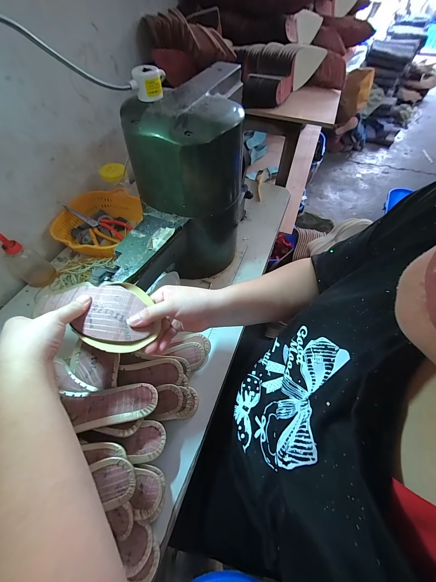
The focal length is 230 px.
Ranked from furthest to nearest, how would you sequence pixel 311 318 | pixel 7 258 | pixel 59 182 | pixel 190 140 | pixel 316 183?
pixel 316 183, pixel 59 182, pixel 7 258, pixel 190 140, pixel 311 318

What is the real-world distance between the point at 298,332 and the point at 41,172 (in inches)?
24.91

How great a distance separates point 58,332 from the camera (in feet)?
0.797

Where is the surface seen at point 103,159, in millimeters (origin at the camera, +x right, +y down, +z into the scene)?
(-331, -381, 652)

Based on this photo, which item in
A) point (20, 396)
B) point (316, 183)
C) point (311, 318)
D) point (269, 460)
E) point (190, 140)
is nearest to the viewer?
point (20, 396)

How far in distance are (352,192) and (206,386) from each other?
2.166 m

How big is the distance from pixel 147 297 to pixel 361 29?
4.623 ft

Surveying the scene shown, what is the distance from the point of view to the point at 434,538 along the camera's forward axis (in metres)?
0.115

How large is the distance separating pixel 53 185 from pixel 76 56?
0.936ft

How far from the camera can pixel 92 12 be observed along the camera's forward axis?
514mm

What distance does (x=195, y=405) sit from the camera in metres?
0.410

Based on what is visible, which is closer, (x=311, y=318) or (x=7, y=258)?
(x=311, y=318)

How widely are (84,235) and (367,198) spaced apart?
215.2 centimetres

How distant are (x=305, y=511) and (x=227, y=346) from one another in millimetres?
321

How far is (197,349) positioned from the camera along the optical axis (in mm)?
452

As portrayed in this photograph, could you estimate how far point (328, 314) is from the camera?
23.5cm

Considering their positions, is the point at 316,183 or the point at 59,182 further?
the point at 316,183

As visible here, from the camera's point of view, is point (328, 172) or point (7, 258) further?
point (328, 172)

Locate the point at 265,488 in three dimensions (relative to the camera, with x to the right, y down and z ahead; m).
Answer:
(0.055, 0.228, 0.260)

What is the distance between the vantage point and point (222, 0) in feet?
2.201

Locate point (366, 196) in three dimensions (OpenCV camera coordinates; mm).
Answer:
(1246, -792, 1896)

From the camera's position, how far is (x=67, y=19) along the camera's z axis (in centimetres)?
47.7

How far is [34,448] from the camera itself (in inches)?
6.56
